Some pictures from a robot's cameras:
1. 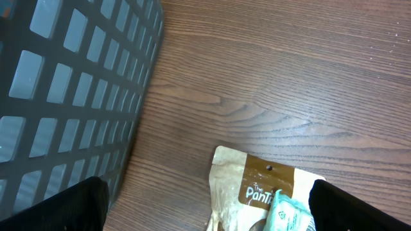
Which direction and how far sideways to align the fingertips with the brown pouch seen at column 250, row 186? right 5.9 cm
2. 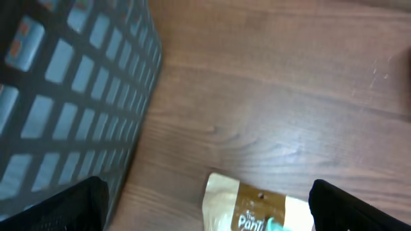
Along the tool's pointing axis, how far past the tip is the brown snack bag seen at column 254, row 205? 13.0 cm
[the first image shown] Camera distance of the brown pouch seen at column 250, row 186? 27.1 cm
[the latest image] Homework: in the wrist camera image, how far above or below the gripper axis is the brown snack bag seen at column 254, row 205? down 16.2 cm
